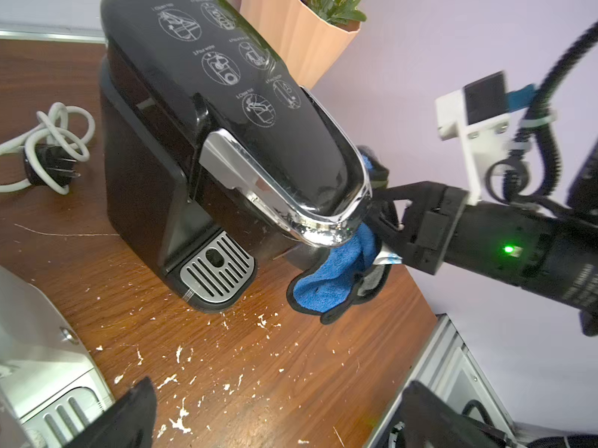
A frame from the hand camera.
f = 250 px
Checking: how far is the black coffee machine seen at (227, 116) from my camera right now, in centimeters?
The camera is 14 cm from the black coffee machine seen at (227, 116).

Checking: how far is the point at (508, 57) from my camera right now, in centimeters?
The camera is 42 cm from the point at (508, 57).

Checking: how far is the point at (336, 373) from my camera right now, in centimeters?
The camera is 39 cm from the point at (336, 373).

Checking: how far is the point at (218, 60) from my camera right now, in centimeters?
The camera is 15 cm from the point at (218, 60).

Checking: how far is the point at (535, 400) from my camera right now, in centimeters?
The camera is 55 cm from the point at (535, 400).

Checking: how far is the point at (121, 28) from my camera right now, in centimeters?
The camera is 14 cm from the point at (121, 28).

